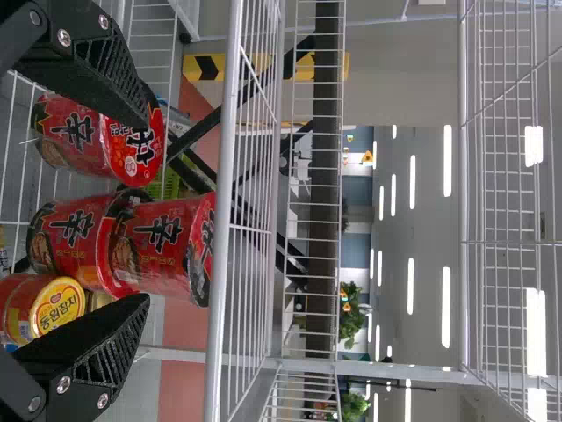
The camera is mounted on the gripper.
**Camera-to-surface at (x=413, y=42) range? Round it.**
1.5 m

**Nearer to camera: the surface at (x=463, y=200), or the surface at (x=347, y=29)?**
the surface at (x=463, y=200)

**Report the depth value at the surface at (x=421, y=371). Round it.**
0.5 m

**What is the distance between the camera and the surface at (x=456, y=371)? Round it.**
0.5 m

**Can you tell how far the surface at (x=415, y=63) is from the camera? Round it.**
1.5 m

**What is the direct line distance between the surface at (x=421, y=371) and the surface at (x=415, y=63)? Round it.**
1.4 m

